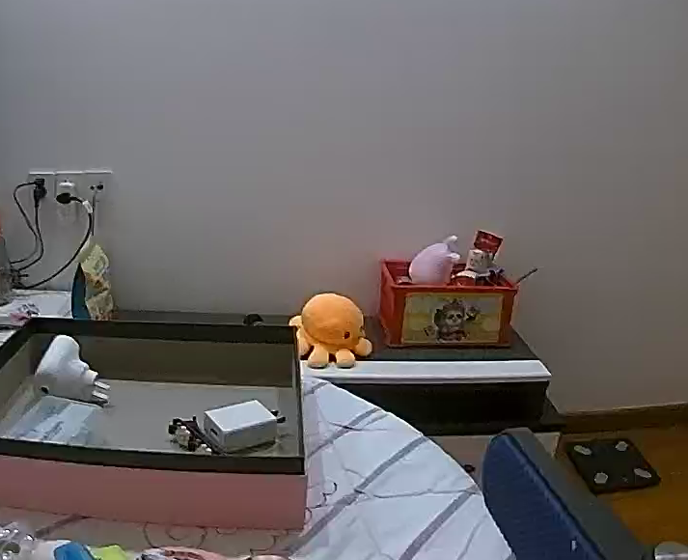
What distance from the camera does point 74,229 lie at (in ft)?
4.86

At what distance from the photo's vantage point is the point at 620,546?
2.90 inches

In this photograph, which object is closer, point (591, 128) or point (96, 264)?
point (96, 264)

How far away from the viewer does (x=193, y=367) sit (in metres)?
0.57

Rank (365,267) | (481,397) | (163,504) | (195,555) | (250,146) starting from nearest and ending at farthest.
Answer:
(195,555)
(163,504)
(481,397)
(250,146)
(365,267)

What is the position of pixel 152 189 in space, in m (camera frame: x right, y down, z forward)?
(-0.497, -0.238, 1.495)

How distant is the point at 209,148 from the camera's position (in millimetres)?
1480

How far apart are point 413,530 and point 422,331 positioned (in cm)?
107.2

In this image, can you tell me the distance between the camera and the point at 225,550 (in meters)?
0.35

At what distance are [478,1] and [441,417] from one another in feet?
3.45

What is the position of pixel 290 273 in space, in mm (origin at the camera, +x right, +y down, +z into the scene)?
(-142, -17, 1596)

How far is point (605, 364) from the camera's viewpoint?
5.837ft

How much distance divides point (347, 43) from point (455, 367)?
83.5 centimetres

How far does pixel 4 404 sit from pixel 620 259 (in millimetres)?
1685

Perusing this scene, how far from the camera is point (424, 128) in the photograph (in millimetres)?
1521

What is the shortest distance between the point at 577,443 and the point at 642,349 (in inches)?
14.65

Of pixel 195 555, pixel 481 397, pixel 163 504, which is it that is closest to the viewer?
pixel 195 555

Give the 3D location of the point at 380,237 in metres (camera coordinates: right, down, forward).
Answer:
(0.099, -0.113, 1.593)

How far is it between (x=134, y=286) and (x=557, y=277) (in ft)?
3.96

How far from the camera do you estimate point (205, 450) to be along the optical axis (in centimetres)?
43.5

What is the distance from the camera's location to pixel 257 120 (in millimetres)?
1473

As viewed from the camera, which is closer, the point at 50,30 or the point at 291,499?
the point at 291,499

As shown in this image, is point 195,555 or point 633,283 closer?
point 195,555
